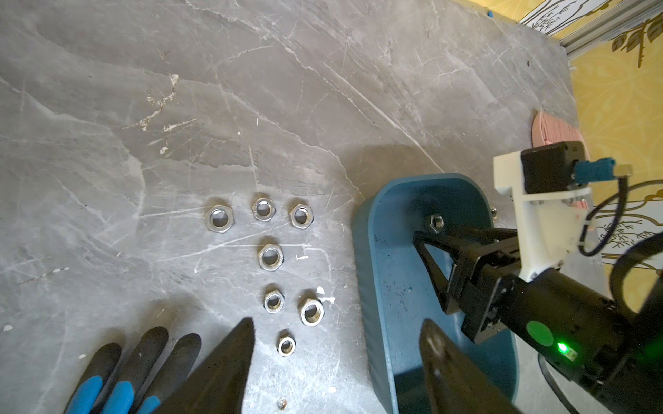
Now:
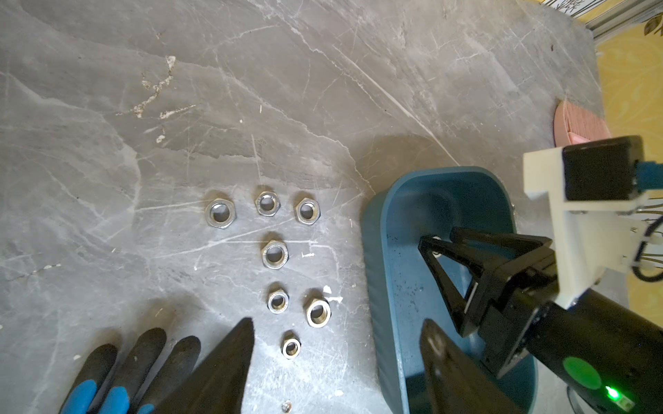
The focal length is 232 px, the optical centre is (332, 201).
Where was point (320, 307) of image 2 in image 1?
[314, 307]
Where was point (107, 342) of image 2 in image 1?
[111, 342]
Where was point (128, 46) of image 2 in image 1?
[134, 65]
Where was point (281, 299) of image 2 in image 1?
[276, 299]
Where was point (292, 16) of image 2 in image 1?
[286, 37]
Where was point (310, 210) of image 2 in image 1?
[303, 215]
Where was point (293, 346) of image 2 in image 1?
[288, 344]
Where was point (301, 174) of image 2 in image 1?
[295, 182]
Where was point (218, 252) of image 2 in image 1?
[216, 255]
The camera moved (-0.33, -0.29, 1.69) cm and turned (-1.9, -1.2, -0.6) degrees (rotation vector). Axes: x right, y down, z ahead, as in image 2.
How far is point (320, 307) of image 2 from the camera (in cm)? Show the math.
In image 1: (314, 307)
Lens distortion: small
Without the rotation = (314, 307) rotated by (1.9, 1.2, 0.6) degrees = (318, 298)
Shift in y = 298 - 307 = -9 px, too small to triangulate
Estimated depth: about 23.3 cm
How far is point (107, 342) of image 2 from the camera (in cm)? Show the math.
In image 1: (111, 342)
Lens distortion: small, but non-square pixels can throw off triangulation
Estimated depth: about 17.6 cm
